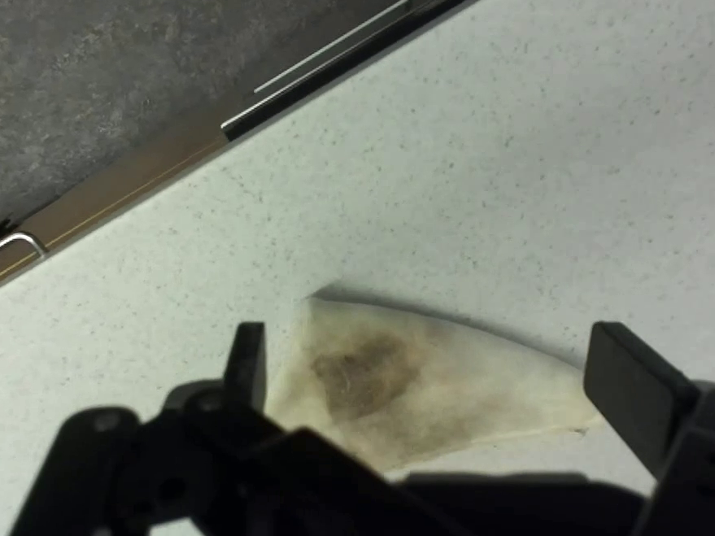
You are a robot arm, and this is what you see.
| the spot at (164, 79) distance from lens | 44 inches |
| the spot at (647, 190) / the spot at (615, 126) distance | 2 inches |
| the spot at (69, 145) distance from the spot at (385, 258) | 40 inches |
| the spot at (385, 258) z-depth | 14 inches |
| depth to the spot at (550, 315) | 15 inches |
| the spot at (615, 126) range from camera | 13 inches |
